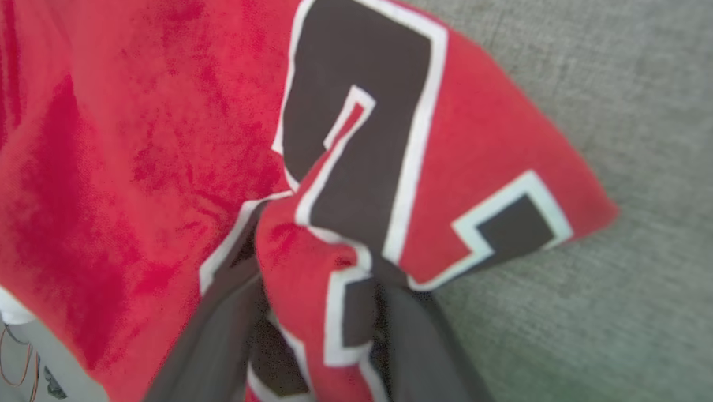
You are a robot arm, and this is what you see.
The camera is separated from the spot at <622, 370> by 8 cm.
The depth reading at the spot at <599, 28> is 8 cm.
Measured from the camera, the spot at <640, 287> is 8 cm away.
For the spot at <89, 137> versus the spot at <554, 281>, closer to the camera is the spot at <554, 281>.
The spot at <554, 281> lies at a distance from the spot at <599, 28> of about 5 cm.
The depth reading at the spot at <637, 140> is 8 cm.
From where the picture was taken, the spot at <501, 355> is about 9 cm away.
